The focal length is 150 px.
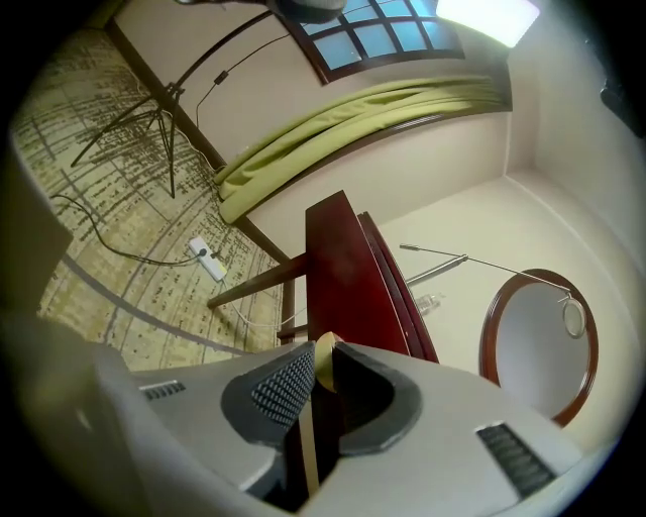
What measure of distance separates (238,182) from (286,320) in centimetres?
96.1

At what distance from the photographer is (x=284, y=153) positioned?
2.505 ft

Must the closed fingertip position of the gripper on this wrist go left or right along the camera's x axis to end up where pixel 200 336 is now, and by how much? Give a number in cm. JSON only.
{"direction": "left", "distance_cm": 50.1}

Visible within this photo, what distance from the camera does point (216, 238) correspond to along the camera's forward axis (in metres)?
0.769

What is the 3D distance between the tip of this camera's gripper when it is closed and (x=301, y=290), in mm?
1041

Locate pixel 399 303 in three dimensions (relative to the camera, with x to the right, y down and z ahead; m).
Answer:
(0.112, 0.060, 0.205)

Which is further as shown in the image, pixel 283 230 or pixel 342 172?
pixel 283 230

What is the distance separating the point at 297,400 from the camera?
0.075 meters

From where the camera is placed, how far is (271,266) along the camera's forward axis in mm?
1163

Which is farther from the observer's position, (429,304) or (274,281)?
(429,304)

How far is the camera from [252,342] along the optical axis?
0.732 meters

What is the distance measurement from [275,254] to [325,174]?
734 millimetres

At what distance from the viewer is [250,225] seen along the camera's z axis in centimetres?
98.0

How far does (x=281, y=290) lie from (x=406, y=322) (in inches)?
42.41

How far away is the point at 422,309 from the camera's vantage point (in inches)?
25.44

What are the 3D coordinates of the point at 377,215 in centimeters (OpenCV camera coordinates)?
(39.2, -33.6, 103.5)

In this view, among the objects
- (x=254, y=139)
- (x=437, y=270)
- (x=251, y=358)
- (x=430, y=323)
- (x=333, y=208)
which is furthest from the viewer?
(x=254, y=139)

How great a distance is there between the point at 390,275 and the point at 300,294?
3.073 feet

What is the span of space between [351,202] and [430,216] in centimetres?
57.5

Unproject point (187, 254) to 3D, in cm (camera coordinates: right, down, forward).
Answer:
(-62.9, -3.5, 57.6)

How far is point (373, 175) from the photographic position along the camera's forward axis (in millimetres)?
821

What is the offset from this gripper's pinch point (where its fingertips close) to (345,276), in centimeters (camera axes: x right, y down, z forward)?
(3.0, -4.0, 4.2)

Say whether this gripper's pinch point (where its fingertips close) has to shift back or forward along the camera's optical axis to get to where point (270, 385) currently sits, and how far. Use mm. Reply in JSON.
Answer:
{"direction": "back", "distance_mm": 50}

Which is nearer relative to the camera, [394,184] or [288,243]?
[394,184]

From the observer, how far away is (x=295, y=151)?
71.0 centimetres

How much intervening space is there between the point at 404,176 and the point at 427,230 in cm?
38.3

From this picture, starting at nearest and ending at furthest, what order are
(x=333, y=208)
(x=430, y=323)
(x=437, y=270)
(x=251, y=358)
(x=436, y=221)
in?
(x=251, y=358), (x=333, y=208), (x=437, y=270), (x=430, y=323), (x=436, y=221)
